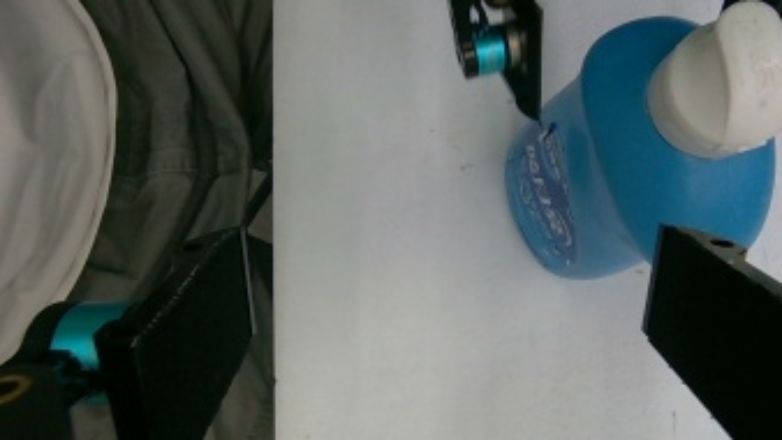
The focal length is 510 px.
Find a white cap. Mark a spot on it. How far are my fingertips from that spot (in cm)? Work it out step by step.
Where the fingertips would meet: at (434, 251), depth ≈ 11.2 cm
White cap: at (725, 89), depth ≈ 11.9 cm
Forward = object depth - fingertip depth = 11.9 - 11.2 = 0.7 cm
Right of the fingertips ≈ 7.0 cm
Down from the fingertips ≈ -3.8 cm
Straight-line distance = sqrt(forward^2 + right^2 + down^2) = sqrt(0.7^2 + 7.0^2 + (-3.8)^2) = 8.0 cm
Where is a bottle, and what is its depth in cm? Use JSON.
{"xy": [646, 154], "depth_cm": 14.7}
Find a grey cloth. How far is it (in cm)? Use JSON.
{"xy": [176, 1], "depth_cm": 34.7}
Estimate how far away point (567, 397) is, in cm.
29.7
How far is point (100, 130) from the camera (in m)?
0.32
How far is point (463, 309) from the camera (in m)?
0.31
